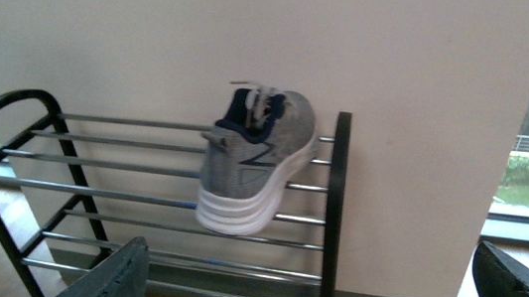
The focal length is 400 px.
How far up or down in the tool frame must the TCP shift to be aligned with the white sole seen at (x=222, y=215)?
Down: 7.4 inches
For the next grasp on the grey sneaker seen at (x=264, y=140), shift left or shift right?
Left
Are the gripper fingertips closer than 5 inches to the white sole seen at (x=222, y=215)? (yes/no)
No
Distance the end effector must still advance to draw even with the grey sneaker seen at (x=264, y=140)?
~12.9 inches
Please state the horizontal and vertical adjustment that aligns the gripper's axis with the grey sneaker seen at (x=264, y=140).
Left: 1.0 inches and down: 5.3 inches
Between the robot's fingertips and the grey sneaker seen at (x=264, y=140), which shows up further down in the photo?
The robot's fingertips
